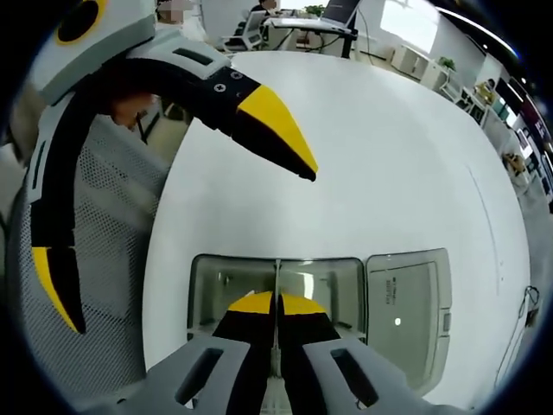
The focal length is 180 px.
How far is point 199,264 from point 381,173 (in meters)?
0.223

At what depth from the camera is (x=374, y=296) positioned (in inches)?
4.55

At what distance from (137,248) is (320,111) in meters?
0.328

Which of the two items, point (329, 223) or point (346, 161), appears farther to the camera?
point (346, 161)

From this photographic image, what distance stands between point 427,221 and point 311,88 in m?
0.302

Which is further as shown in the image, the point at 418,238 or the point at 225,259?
the point at 418,238

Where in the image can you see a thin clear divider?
[277, 275]

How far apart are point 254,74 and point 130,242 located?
0.397 meters

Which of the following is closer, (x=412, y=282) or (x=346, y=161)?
(x=412, y=282)

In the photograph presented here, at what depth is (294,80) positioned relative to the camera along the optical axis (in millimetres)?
305

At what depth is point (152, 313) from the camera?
13.0 centimetres

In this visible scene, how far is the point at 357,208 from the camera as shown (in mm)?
180

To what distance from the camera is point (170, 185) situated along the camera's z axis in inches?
7.59

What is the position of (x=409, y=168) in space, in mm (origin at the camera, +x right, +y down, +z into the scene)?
(193, -63, 209)

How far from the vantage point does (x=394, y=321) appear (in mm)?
107

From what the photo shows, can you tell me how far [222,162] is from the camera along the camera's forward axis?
0.676ft

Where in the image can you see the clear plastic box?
(200, 295)

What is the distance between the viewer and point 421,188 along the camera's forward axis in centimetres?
19.5

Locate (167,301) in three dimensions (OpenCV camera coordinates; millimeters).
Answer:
(-106, 86, 137)
